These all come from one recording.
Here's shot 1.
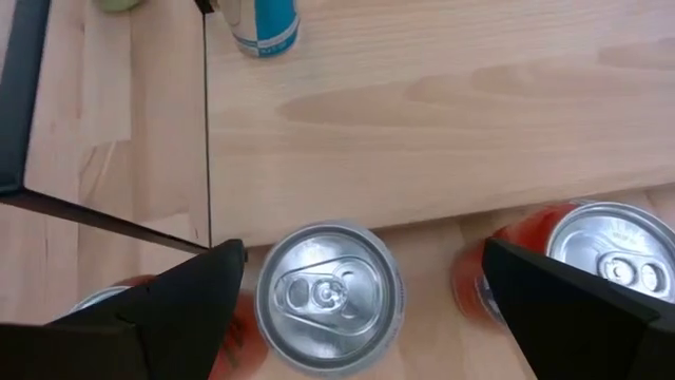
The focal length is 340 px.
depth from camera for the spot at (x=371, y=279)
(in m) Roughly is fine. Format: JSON {"answer_m": 0.13}
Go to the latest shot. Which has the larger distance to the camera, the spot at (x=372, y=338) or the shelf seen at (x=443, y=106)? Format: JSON {"answer": "shelf seen at (x=443, y=106)"}
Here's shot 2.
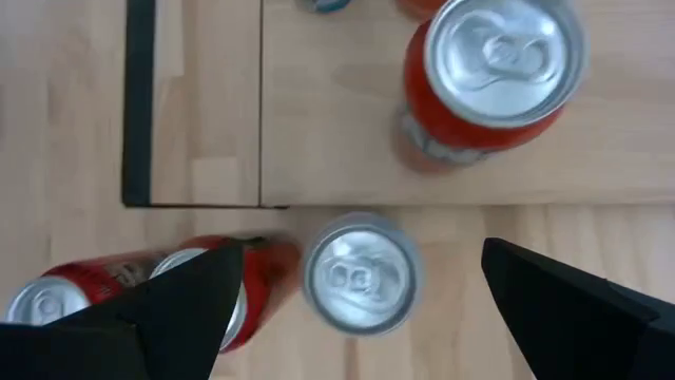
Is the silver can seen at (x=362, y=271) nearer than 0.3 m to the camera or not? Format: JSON {"answer": true}
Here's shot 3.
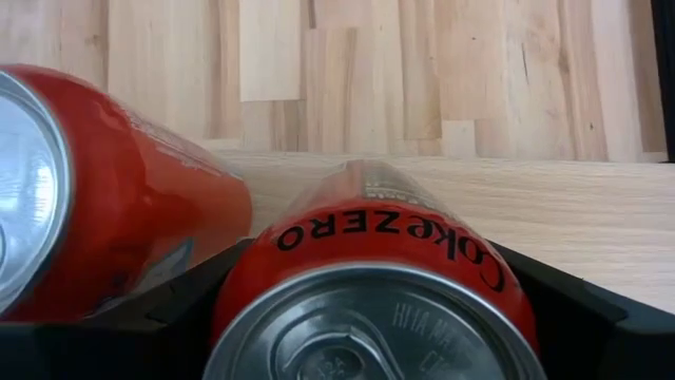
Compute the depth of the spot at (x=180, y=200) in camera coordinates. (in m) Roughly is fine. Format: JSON {"answer_m": 0.10}
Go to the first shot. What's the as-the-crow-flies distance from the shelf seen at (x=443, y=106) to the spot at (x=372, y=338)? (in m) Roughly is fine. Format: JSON {"answer_m": 0.18}
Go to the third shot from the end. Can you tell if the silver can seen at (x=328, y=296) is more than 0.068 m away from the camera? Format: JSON {"answer": true}
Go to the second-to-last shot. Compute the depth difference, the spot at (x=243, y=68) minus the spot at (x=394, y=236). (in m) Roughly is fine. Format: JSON {"answer_m": 0.14}
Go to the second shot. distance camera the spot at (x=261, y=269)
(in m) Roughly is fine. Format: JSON {"answer_m": 0.18}
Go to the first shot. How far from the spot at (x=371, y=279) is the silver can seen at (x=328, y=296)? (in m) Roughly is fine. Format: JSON {"answer_m": 0.02}
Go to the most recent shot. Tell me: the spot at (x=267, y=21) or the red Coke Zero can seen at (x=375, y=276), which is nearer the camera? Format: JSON {"answer": "red Coke Zero can seen at (x=375, y=276)"}
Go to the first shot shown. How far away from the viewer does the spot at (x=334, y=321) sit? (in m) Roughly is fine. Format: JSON {"answer_m": 0.13}
